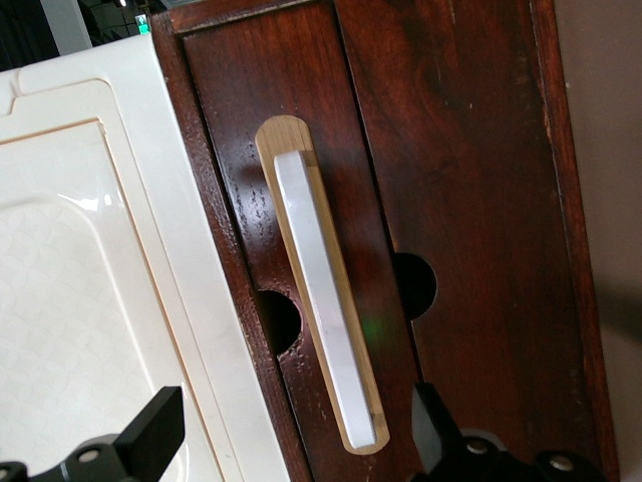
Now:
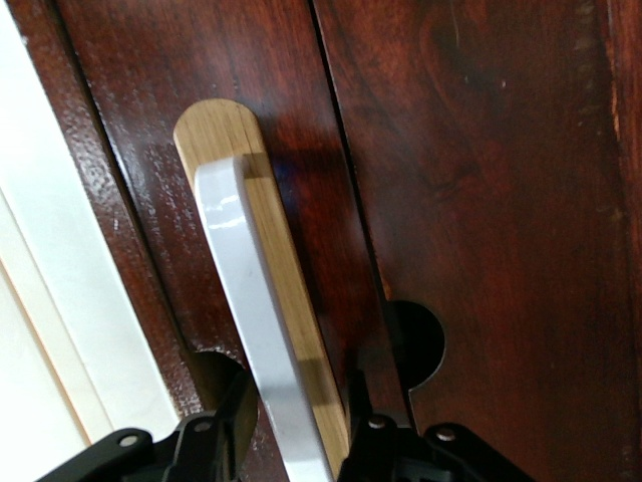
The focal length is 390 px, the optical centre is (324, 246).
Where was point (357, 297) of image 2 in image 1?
[374, 251]
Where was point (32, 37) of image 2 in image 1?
[170, 78]
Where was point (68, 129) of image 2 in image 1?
[187, 134]
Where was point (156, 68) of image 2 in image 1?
[245, 96]
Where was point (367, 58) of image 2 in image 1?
[381, 89]
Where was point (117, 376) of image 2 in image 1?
[204, 308]
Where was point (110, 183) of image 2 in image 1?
[211, 170]
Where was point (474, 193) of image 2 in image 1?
[454, 178]
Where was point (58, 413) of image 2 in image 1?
[161, 335]
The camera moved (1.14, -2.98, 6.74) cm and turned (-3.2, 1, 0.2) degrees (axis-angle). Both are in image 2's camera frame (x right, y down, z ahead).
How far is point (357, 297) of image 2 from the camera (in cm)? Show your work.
Same point in image 1: (374, 251)
Lens distortion: small
Corrected for the turn = (374, 251) rotated by (3.2, -1, -0.2) degrees = (367, 229)
Disparity in y = 229 - 297 = -68 px
Pixels from centre = 229 - 246 = -17 px
Depth = (focal length * move down - pixels from centre * move ahead) / disparity = (390 * (-2.98) - (-17) * 6.74) / (-68) = (-1162.2 - (-114.58)) / (-68) = -1047.62 / (-68) = 15.4 cm
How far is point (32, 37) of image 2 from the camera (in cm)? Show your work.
Same point in image 1: (170, 78)
Lens distortion: small
Corrected for the turn = (170, 78) rotated by (3.2, -1, -0.2) degrees = (157, 51)
Disparity in x = 157 - 32 = 125 px
Pixels from centre = 157 - 324 = -167 px
Depth = (focal length * move right - pixels from centre * move ahead) / disparity = (390 * 1.14 - (-167) * 6.74) / 125 = (444.6 - (-1125.58)) / 125 = 1570.18 / 125 = 12.6 cm
